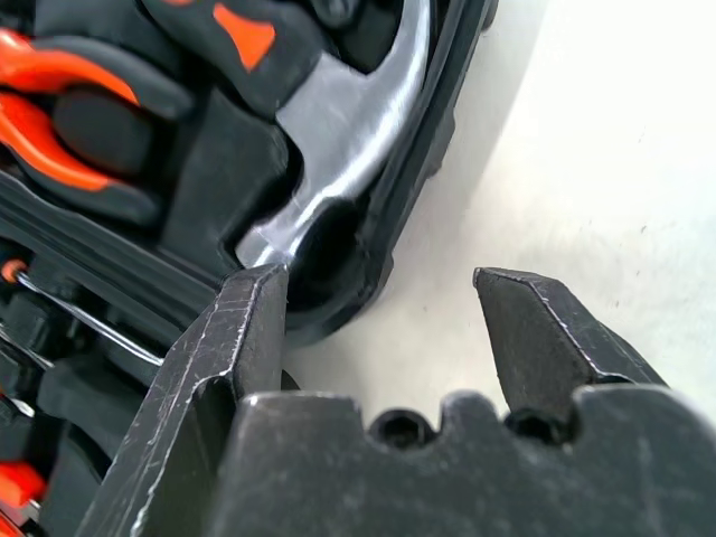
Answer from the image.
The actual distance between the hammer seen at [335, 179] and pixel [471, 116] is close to 4 centimetres.
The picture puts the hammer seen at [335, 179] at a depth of 13 centimetres.
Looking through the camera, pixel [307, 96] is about 13 centimetres away.
